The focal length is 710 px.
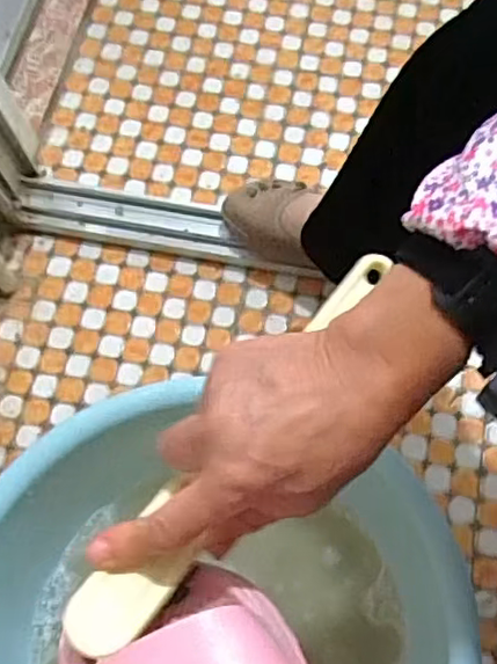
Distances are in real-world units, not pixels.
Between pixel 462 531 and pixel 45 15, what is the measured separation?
861 mm

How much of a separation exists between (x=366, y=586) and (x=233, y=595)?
380mm

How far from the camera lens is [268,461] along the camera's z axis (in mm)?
308

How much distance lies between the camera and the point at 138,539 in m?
0.328

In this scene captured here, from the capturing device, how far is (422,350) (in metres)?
0.306

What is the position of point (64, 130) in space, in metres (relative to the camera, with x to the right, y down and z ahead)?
(-0.229, -0.256, 0.964)

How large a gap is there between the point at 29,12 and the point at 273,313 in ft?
1.795

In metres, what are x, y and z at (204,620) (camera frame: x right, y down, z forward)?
(-0.018, 0.127, 0.309)

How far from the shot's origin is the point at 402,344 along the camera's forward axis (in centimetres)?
30.7

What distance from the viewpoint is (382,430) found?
1.027 feet

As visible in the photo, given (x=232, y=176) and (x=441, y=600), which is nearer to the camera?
(x=441, y=600)

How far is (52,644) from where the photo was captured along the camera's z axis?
2.258 ft

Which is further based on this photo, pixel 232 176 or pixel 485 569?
pixel 232 176

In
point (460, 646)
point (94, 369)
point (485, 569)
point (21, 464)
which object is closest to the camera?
point (460, 646)

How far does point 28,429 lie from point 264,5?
0.646 metres

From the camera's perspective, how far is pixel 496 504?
2.401ft

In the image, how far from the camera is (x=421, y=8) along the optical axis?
98.0cm

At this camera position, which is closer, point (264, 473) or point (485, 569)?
point (264, 473)

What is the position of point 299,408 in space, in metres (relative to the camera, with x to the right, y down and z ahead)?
(0.024, 0.035, 0.314)

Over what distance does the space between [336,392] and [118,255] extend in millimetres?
613

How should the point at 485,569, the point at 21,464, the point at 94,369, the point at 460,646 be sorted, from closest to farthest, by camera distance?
the point at 460,646 < the point at 21,464 < the point at 485,569 < the point at 94,369

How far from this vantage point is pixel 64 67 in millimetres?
992

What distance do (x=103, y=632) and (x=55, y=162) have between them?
2.405 feet
